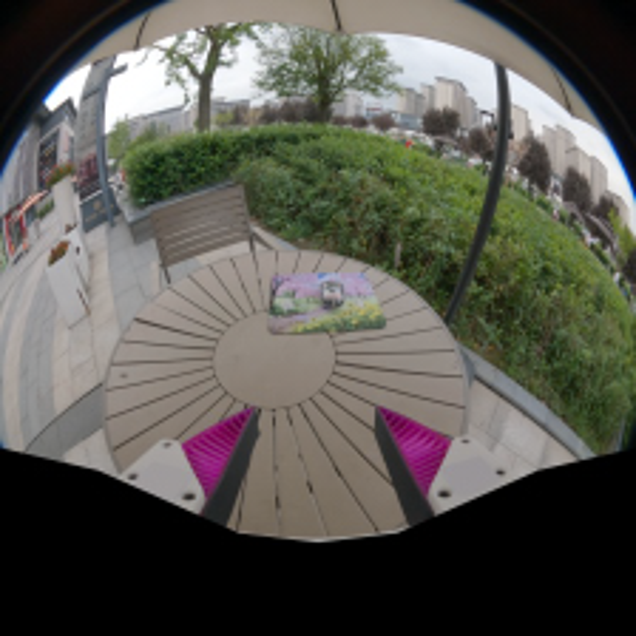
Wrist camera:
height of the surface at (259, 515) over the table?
Its height is 0 mm.

